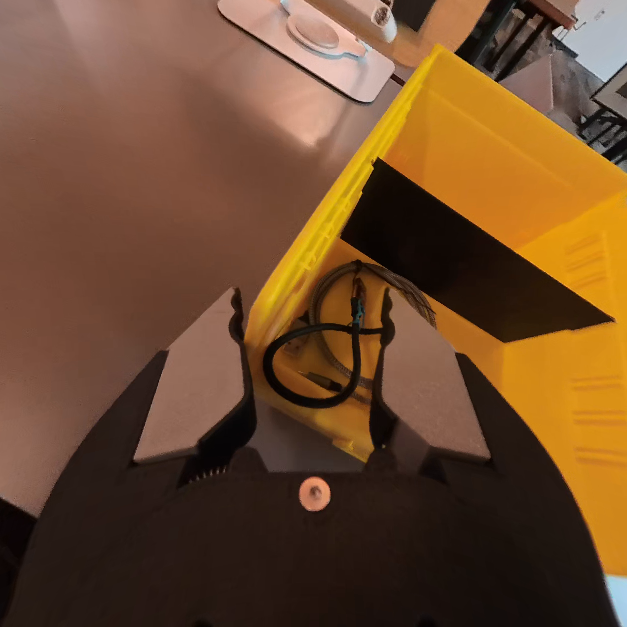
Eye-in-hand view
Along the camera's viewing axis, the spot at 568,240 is 240 mm out.
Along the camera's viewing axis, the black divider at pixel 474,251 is 182 mm out.
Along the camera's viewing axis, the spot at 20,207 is 168 mm out.
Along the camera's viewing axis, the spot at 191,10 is 310 mm out.
